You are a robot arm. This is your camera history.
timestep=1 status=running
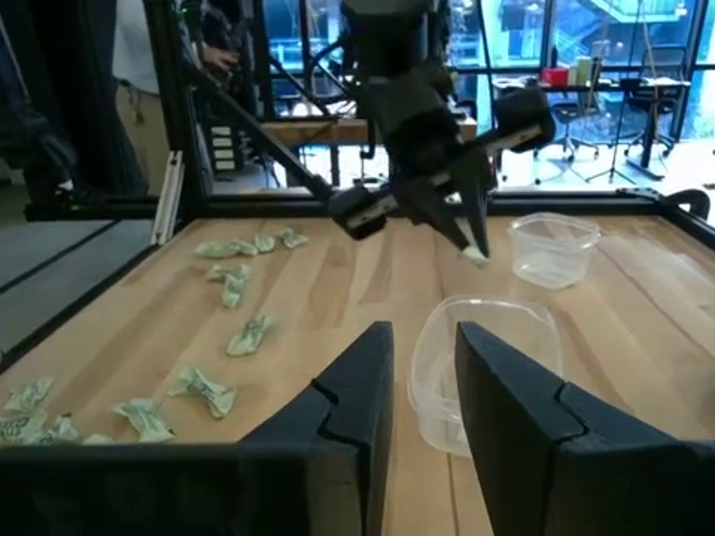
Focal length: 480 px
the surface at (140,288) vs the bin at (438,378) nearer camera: the bin at (438,378)
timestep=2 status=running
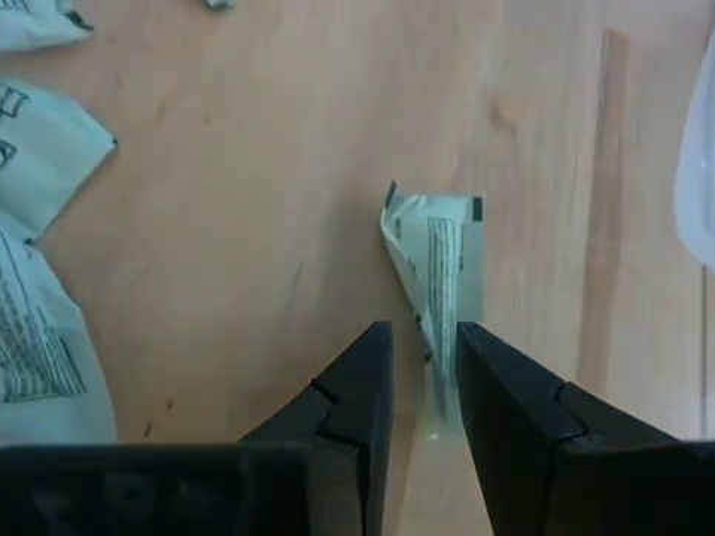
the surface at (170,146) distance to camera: 11.5 cm
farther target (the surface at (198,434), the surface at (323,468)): the surface at (198,434)
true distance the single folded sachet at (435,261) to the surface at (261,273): 4.1 cm
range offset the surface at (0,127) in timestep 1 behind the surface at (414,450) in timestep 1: 43.3 cm
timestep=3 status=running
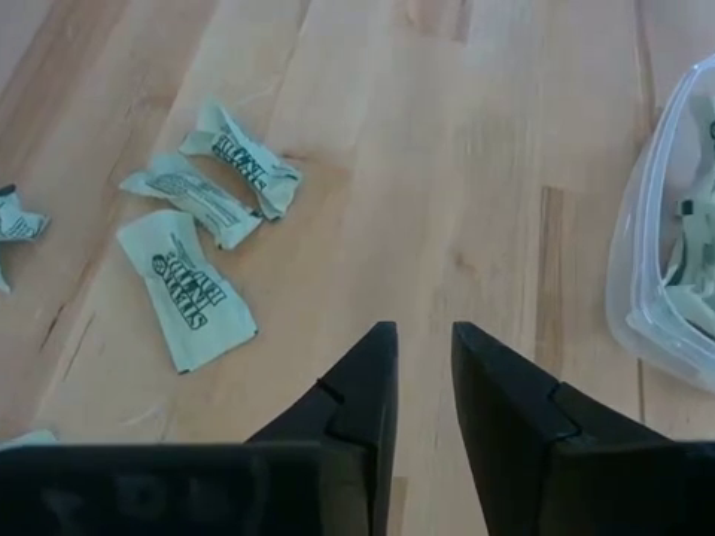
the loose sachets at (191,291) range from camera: 18.9 cm
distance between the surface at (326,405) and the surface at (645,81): 27.2 cm
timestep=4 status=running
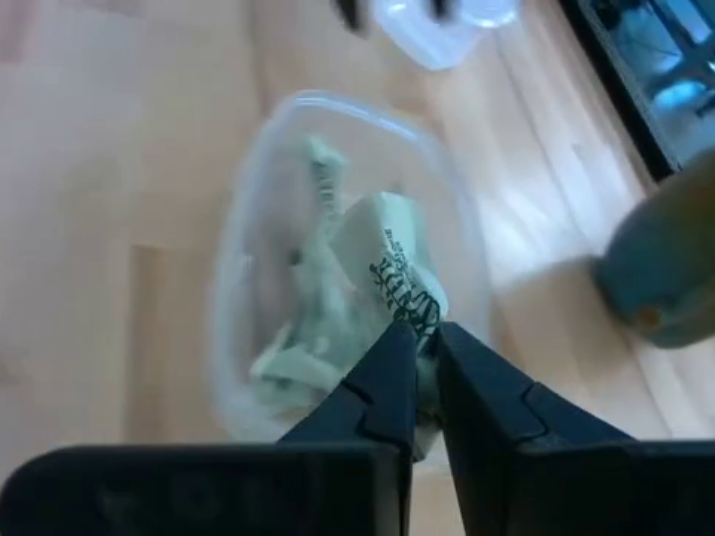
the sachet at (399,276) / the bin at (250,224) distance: 11.7 cm
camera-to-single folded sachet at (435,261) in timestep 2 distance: 11.8 cm
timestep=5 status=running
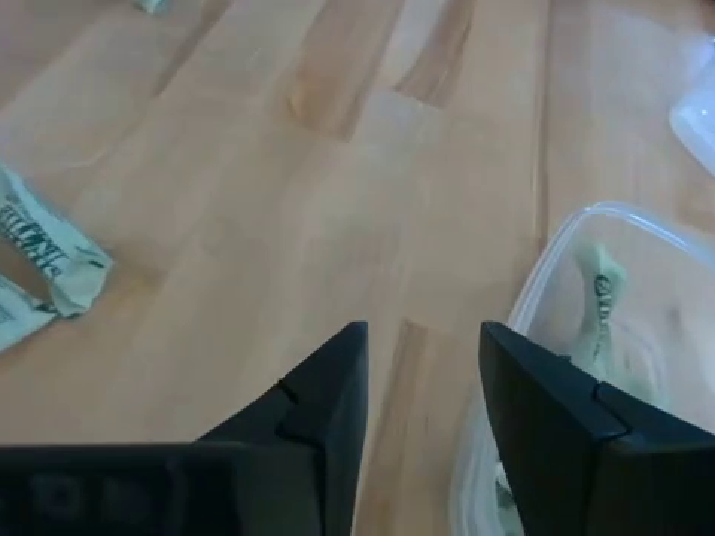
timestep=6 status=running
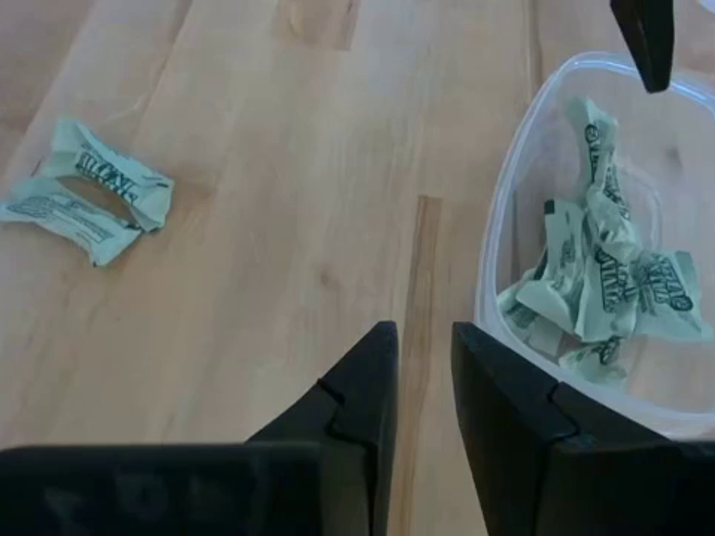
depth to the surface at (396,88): 24.5 cm
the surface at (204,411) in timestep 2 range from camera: 10.6 cm
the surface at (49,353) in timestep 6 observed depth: 18.5 cm
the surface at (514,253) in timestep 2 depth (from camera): 13.1 cm
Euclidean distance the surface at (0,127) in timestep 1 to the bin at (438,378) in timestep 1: 75.4 cm
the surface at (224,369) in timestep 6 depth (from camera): 18.5 cm
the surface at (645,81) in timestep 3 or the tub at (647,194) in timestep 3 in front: the tub at (647,194) in timestep 3
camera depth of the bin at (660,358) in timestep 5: 20.7 cm
